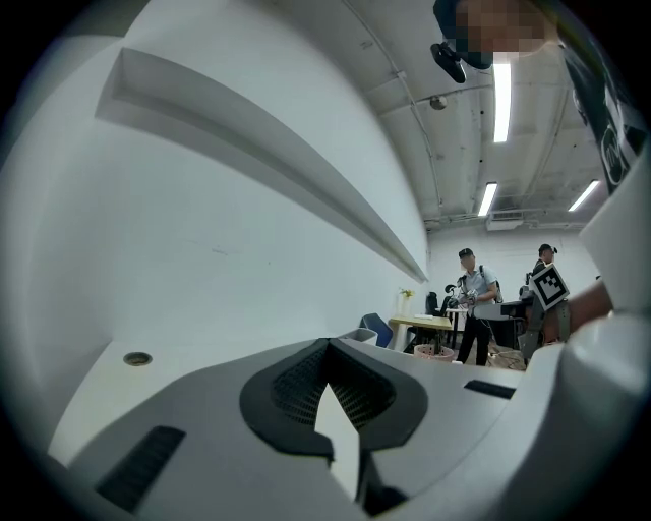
Out of the point at (426,196) and the point at (320,131), the one further from the camera is the point at (426,196).
The camera is separated from the point at (196,336) by 34.2 centimeters.
Of the point at (229,161) and the point at (356,241), nearest the camera position is the point at (229,161).
The image puts the point at (430,249) at a depth of 435.7 centimeters.
The distance from the point at (430,249) to the point at (229,161) is 538.0 centimeters.
Along the camera's viewing axis, the point at (188,291) is 34.3 centimeters out.
